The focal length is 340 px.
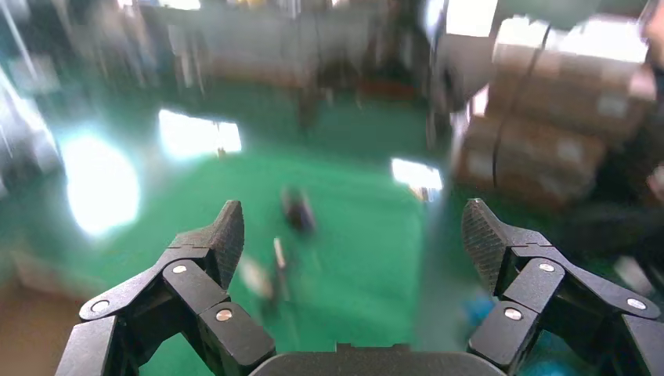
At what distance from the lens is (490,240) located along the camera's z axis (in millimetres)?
130
